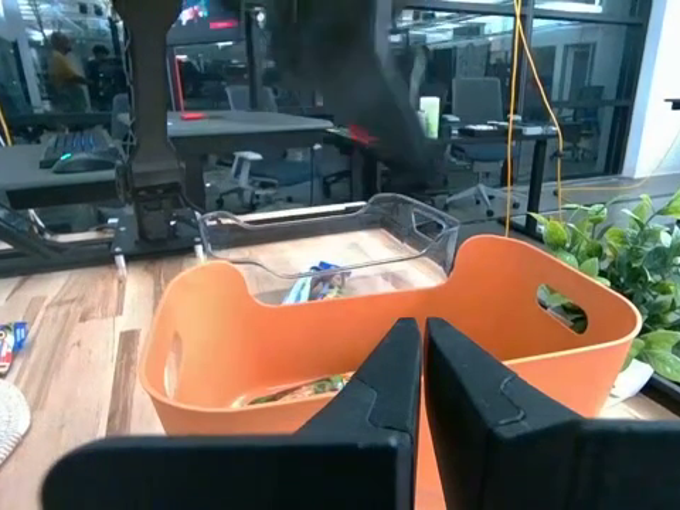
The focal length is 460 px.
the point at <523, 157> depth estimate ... 3473 mm
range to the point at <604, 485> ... 34 mm
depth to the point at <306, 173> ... 3344 mm
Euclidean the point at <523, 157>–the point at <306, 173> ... 1679 mm
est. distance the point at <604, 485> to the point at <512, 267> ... 365 mm
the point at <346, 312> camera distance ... 400 mm
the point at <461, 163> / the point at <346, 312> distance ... 3299 mm
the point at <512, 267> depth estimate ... 377 mm
